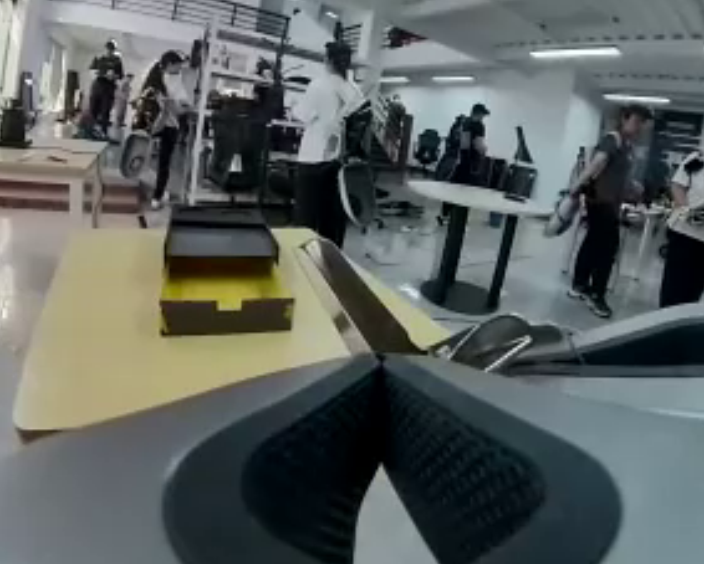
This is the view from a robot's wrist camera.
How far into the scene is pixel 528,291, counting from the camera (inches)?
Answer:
Around 423.5 in.
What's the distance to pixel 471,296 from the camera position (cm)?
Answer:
It's 968.2 cm away.
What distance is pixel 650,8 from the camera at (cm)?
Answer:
About 877.2 cm from the camera.
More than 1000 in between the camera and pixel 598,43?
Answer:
Nope
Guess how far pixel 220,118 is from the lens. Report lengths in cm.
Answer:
978.6 cm from the camera.
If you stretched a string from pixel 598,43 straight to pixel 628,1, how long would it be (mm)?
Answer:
Estimated: 4673 mm.
